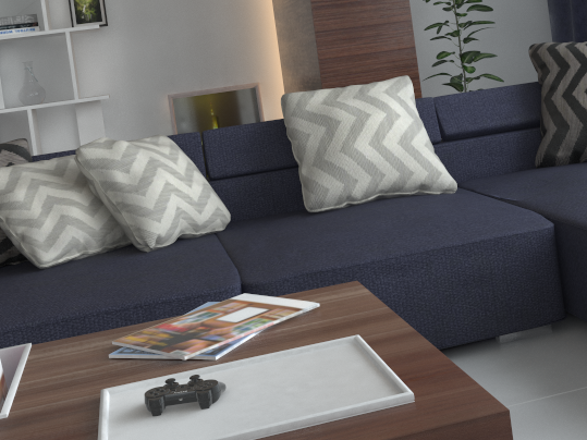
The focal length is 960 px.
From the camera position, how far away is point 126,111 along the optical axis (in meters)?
5.25

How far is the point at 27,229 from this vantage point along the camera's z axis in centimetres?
276

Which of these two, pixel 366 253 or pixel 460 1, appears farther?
pixel 460 1

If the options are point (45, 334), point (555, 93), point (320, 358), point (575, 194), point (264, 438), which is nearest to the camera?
point (264, 438)

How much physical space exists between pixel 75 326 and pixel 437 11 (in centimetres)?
359

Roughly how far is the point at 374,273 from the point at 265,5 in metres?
3.19

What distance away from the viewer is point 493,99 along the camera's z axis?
342cm

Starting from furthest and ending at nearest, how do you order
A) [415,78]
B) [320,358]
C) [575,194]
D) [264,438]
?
[415,78] > [575,194] > [320,358] > [264,438]

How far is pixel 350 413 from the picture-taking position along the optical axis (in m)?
1.30

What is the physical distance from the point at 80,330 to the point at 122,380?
73cm

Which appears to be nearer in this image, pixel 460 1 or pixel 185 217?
pixel 185 217

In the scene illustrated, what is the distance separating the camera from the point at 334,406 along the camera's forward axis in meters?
1.33

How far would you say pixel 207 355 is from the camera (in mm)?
1642

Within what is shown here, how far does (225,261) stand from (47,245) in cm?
51

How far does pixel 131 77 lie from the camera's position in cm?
523

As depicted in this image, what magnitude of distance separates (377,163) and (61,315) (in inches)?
44.5

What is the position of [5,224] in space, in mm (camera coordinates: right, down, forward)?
(-792, 6, 2784)

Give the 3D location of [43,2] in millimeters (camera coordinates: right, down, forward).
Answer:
(-1243, -1077, 4796)

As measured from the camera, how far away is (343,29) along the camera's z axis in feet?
13.8

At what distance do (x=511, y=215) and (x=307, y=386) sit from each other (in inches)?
53.2

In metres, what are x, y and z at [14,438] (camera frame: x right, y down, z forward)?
(-0.38, 0.29, 1.43)

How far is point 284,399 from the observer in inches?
54.7

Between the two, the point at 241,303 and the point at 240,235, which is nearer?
the point at 241,303
